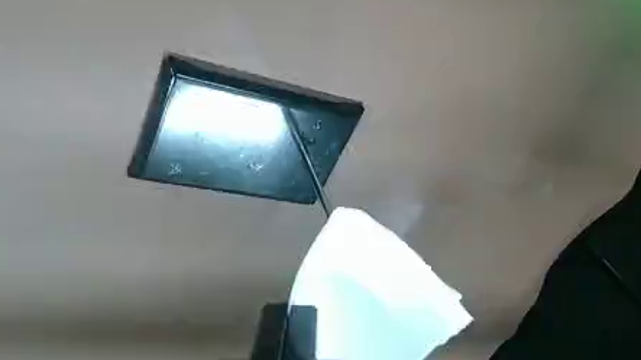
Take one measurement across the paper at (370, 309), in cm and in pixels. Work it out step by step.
Physical span ~ 5.0 cm
Endpoints: (310, 252), (423, 359)
Span in pixels = sqrt((423 - 310)**2 + (359 - 252)**2) = 156 px
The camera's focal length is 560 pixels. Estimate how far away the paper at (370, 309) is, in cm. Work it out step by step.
Distance from the camera = focal length * physical span / span in pixels = 560 * 5.0 / 156 = 17.9 cm
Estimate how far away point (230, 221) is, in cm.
62.3
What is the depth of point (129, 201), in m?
0.57
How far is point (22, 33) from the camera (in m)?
0.44
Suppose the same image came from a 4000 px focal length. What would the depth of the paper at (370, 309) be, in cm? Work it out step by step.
Distance from the camera = focal length * physical span / span in pixels = 4000 * 5.0 / 156 = 128.2 cm
